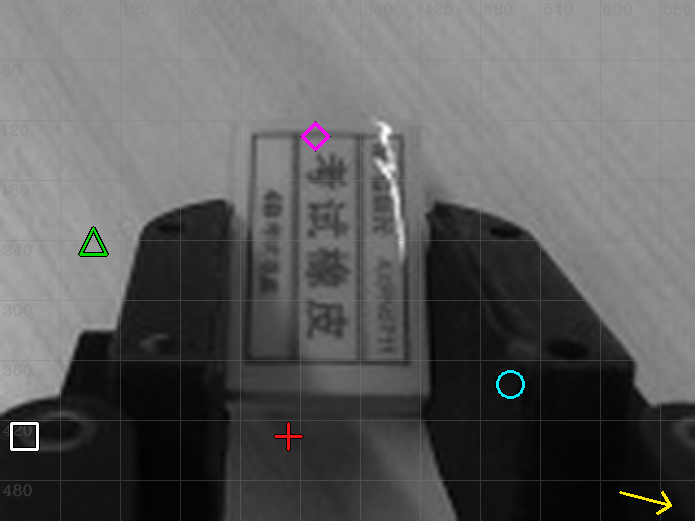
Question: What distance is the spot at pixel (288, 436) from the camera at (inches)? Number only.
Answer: 4.5

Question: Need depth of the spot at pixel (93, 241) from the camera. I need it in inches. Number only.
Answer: 4.8

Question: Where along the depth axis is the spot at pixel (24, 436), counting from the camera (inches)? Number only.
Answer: 2.6

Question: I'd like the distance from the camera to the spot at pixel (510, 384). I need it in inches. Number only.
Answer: 2.8

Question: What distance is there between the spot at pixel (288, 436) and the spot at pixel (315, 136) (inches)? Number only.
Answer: 1.6

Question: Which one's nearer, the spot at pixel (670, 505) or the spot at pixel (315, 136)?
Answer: spot at pixel (670, 505)

